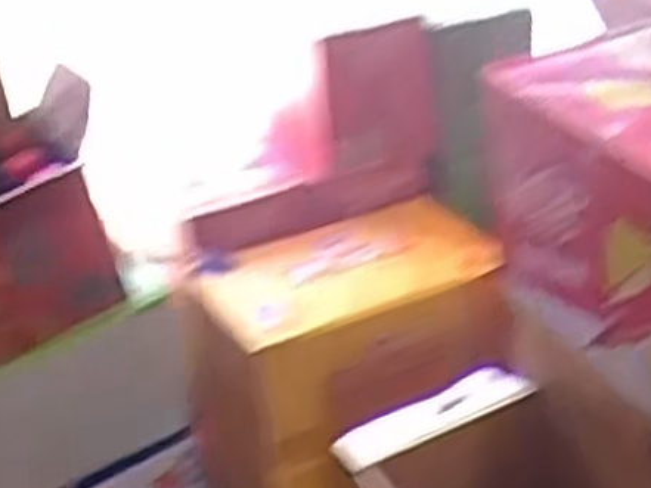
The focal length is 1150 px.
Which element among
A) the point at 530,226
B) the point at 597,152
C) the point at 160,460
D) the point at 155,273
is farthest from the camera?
the point at 160,460

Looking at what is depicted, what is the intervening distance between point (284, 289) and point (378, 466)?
521 millimetres

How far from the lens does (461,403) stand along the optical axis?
1.086 meters

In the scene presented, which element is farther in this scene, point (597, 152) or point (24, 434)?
point (24, 434)

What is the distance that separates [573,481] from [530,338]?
17.4 centimetres

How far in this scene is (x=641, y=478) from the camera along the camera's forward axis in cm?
91.2

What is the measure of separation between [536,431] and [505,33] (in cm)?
76.9

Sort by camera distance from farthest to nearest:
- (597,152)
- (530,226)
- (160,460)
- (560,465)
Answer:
(160,460) → (560,465) → (530,226) → (597,152)

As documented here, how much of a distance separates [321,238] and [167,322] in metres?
0.239

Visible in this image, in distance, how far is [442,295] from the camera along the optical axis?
1.463m

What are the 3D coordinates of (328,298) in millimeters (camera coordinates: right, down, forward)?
(4, 67, 1413)

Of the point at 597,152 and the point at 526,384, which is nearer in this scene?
the point at 597,152

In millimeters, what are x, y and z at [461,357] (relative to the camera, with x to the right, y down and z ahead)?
(178, 149, 1503)

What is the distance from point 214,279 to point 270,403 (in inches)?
8.19

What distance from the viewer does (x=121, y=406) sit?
1.568 meters

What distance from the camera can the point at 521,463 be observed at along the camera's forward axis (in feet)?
3.500

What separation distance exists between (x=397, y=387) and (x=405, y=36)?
455mm

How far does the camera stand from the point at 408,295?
4.729 feet

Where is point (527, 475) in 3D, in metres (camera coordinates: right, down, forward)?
(0.190, 0.218, 1.073)

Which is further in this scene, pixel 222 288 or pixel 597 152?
pixel 222 288

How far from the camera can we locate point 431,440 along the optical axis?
1.049 meters

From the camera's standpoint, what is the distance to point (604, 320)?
0.905 metres

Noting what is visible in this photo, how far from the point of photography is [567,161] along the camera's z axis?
89.2 cm
